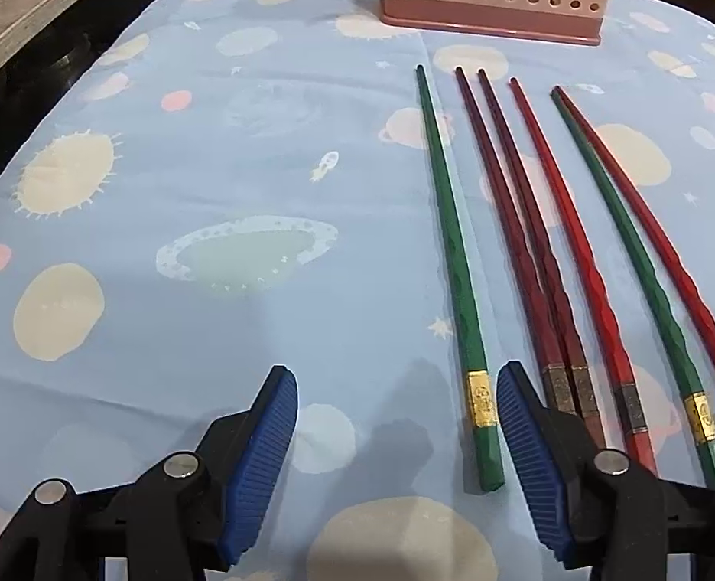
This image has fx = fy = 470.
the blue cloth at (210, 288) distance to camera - 176mm
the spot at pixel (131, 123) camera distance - 239mm
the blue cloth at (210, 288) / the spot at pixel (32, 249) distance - 102mm
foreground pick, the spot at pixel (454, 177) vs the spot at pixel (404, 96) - The spot at pixel (454, 177)
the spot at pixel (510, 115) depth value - 242mm
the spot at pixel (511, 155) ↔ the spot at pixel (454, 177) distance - 34mm
